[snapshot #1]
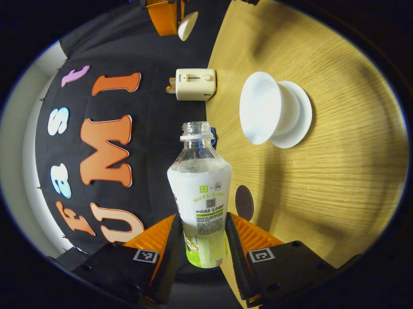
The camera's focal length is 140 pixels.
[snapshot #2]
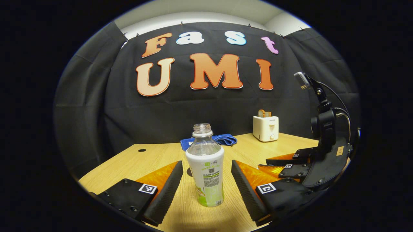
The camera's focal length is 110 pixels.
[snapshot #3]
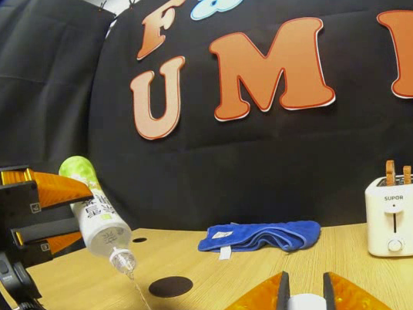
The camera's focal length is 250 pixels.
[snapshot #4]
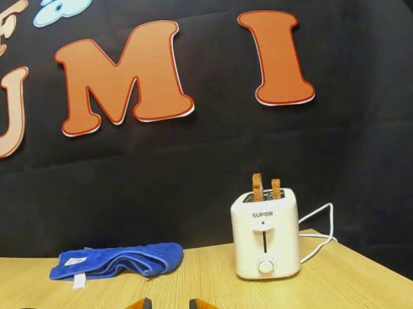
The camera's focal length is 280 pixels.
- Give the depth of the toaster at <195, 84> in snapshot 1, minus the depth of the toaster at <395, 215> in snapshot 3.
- 143 mm
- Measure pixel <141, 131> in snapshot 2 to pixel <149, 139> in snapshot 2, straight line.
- 84 mm
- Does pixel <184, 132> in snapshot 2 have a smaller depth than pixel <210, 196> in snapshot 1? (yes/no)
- no
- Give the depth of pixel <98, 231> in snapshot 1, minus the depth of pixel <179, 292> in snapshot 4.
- 63 mm
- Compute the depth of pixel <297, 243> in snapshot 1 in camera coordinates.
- 59 mm
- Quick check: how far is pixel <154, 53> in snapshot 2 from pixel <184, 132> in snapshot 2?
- 732 mm
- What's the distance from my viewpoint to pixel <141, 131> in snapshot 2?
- 609 mm
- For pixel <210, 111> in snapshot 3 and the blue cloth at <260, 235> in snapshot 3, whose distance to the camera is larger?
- pixel <210, 111> in snapshot 3
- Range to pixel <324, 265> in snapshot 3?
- 395 mm
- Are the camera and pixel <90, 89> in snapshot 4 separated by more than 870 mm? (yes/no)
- no
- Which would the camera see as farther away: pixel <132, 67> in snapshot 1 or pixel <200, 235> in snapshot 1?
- pixel <132, 67> in snapshot 1
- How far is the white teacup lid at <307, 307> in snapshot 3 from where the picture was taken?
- 96 mm
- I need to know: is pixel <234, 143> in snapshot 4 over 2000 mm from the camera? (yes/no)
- no
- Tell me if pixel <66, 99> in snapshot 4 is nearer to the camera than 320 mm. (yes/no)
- no
